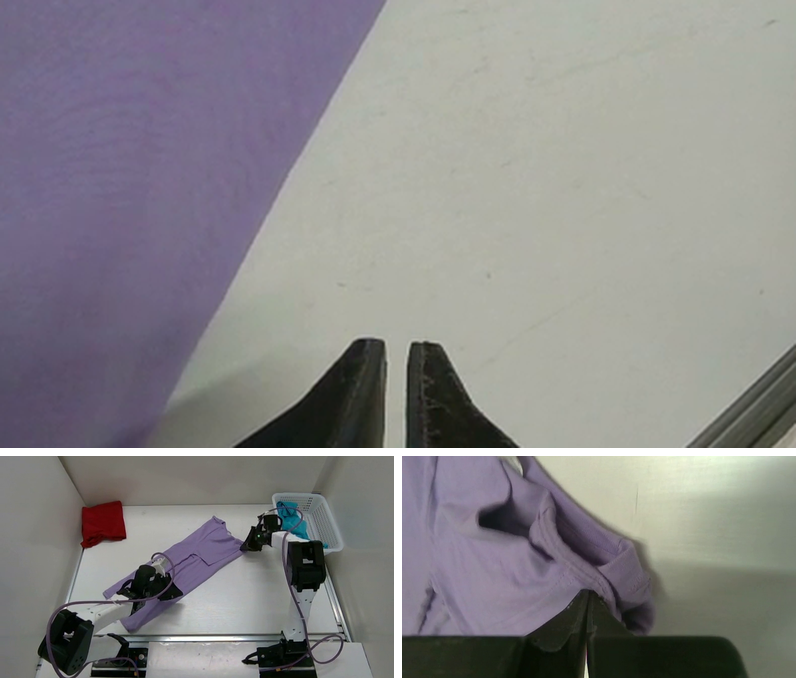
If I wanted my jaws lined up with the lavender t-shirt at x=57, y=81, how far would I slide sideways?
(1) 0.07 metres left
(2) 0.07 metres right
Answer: 1
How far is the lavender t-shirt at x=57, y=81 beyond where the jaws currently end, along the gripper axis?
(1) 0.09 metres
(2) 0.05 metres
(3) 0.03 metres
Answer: 2
